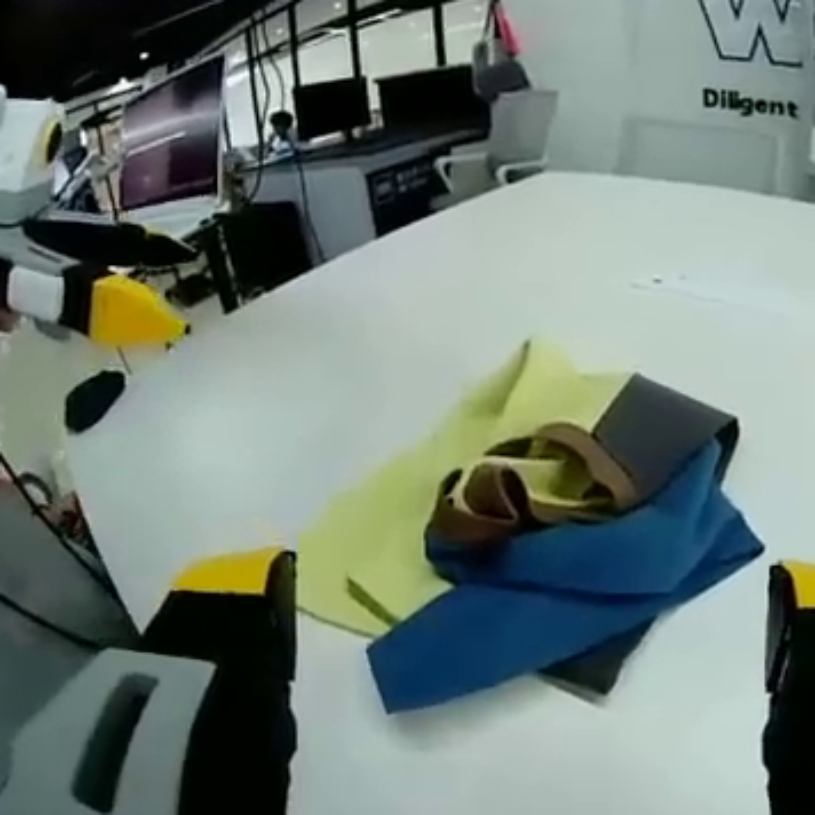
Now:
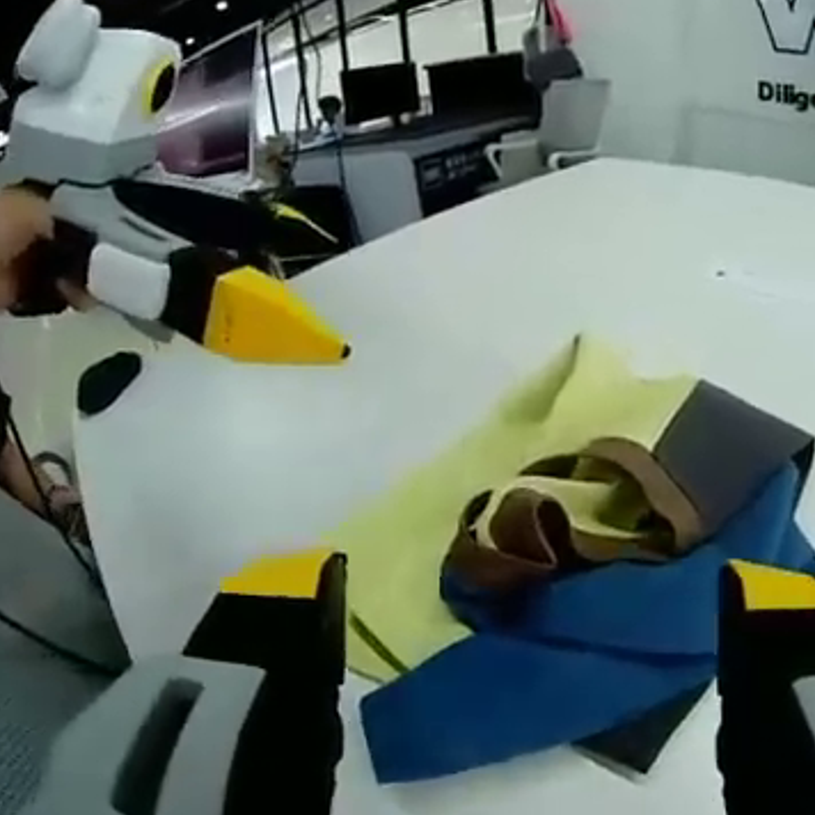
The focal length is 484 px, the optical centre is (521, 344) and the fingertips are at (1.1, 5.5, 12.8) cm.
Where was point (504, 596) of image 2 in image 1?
[479, 551]
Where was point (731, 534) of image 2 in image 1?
[663, 498]
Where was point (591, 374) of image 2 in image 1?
[540, 372]
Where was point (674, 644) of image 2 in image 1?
[620, 586]
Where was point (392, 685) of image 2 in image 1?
[388, 635]
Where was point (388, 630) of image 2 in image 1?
[382, 591]
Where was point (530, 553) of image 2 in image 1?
[498, 513]
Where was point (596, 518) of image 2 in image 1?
[550, 491]
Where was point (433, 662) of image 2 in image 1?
[422, 613]
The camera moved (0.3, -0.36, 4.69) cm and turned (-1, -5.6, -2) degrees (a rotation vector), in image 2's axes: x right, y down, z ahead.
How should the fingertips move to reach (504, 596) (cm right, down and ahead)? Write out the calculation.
Same point in image 1: (479, 551)
Lens distortion: too large to triangulate
Depth ≈ 16.8 cm
Right of the camera ≈ -0.7 cm
Down from the camera ≈ 9.7 cm
From the fingertips = (right, down, depth) - fingertips = (-0.7, 9.7, 16.8) - (1.1, 5.5, 12.8) = (-1.8, 4.2, 4.0) cm
Between the fingers? no
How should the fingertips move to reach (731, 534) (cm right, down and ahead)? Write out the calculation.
Same point in image 1: (663, 498)
Lens distortion: too large to triangulate
Depth ≈ 19.0 cm
Right of the camera ≈ 9.4 cm
Down from the camera ≈ 8.5 cm
From the fingertips = (right, down, depth) - fingertips = (9.4, 8.5, 19.0) - (1.1, 5.5, 12.8) = (8.3, 3.0, 6.2) cm
Between the fingers? no
